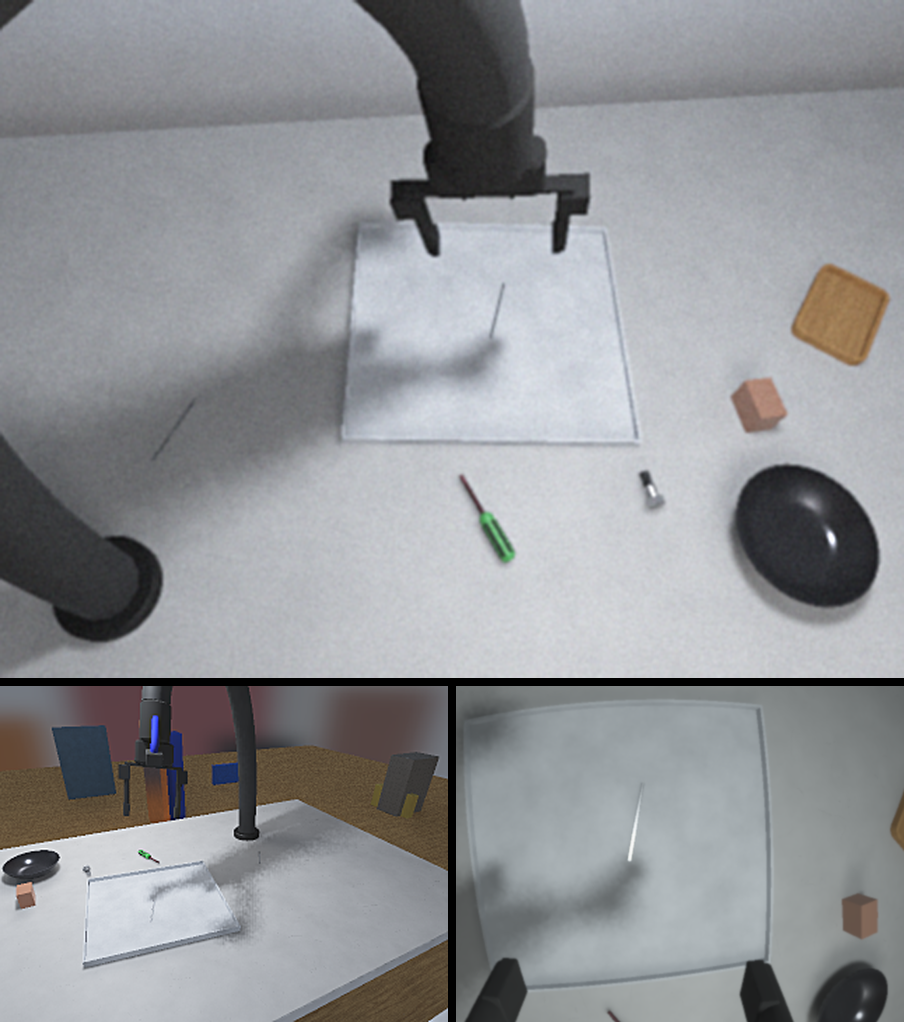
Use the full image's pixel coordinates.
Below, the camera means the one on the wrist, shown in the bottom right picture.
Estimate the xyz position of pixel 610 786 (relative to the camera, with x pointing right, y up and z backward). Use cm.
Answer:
(-6.7, 6.8, -32.0)

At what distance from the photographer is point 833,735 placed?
14.85 inches

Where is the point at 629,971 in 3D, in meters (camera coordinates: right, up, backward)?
(-0.054, -0.127, -0.340)

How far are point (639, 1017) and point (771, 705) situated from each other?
0.395 metres

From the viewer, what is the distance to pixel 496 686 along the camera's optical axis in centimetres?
28.4

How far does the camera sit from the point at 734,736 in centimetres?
34.4

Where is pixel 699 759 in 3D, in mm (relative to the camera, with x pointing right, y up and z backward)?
(21, 99, -337)

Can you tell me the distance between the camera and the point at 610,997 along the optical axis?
341 millimetres

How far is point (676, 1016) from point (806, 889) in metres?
0.218

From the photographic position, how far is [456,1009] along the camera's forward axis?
299 millimetres

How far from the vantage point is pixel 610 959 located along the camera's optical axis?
0.334 metres

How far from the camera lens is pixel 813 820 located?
37.8 cm

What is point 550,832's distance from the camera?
12.19 inches

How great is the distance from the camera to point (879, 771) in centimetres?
40.0
